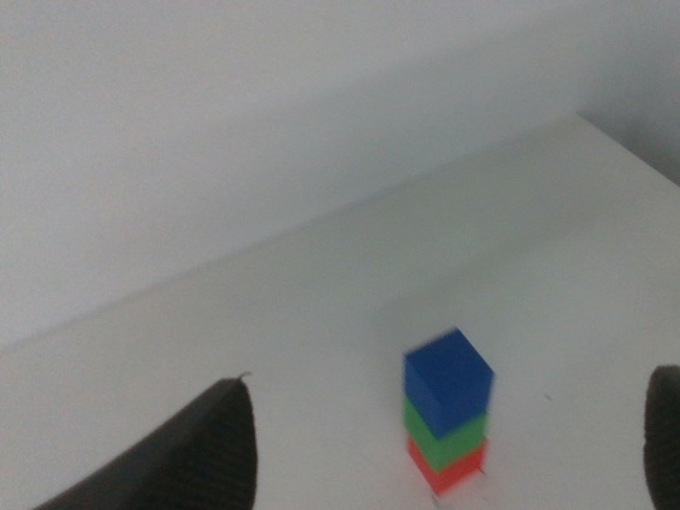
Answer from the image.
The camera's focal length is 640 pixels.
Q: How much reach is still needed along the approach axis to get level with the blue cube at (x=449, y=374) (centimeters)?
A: 30.4 cm.
